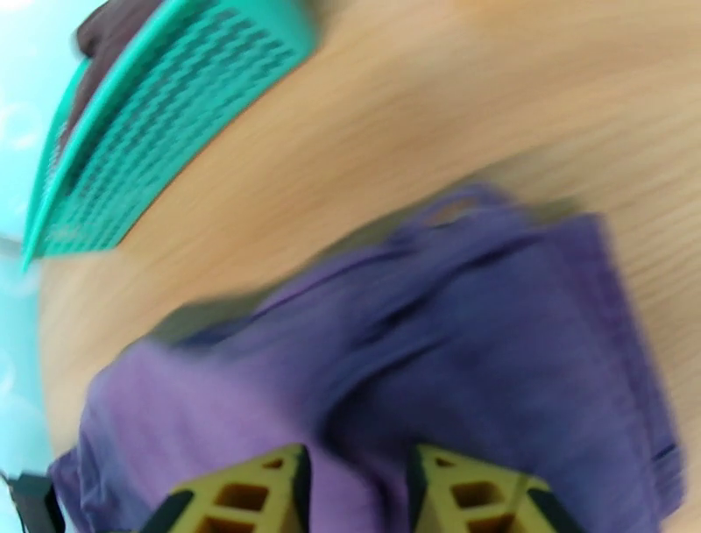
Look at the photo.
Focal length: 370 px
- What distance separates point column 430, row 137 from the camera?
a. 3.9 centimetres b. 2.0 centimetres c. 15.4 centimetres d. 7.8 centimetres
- c
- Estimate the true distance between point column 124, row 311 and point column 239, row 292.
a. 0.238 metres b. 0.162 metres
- b
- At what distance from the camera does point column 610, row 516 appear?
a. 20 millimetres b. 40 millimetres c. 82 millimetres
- c
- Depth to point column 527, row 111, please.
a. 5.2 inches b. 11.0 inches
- a
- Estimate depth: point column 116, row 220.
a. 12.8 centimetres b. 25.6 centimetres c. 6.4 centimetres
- b
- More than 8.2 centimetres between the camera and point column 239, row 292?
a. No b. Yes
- b
